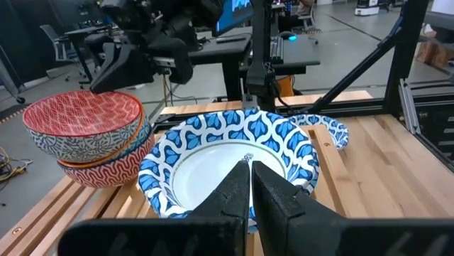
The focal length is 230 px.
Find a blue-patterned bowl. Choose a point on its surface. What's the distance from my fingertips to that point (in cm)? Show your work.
Where the fingertips would meet: pixel (250, 170), depth ≈ 11.0 cm
Blue-patterned bowl: pixel (220, 138), depth ≈ 31.7 cm
Forward = object depth − fingertip depth = 31.7 − 11.0 = 20.7 cm
Right of the fingertips ≈ -2.2 cm
Down from the fingertips ≈ -0.8 cm
Straight-line distance = √(forward² + right² + down²) = √(20.7² + (-2.2)² + (-0.8)²) = 20.8 cm
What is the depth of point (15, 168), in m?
2.308
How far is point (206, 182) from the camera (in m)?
0.271
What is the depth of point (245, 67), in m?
1.060
